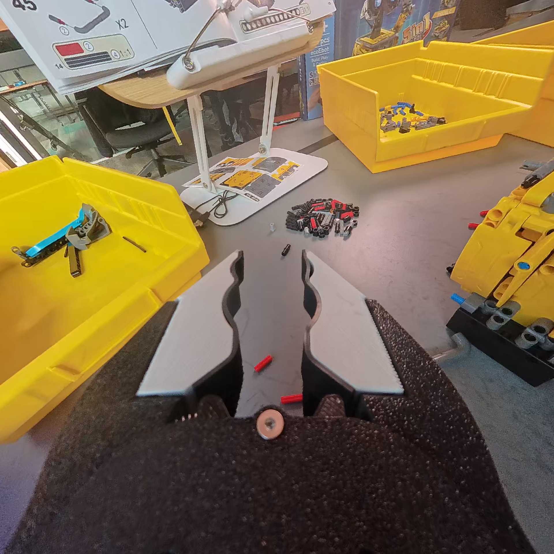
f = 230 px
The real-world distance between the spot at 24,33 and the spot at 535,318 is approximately 377 mm.
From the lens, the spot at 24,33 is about 156 mm away.
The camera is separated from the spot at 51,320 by 246 mm.
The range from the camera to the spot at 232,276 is 108 mm.
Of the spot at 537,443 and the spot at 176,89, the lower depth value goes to the spot at 537,443.
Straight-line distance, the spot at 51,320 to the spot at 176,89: 268 mm.
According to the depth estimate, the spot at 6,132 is 1810 mm from the camera.
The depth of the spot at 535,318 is 142 mm.
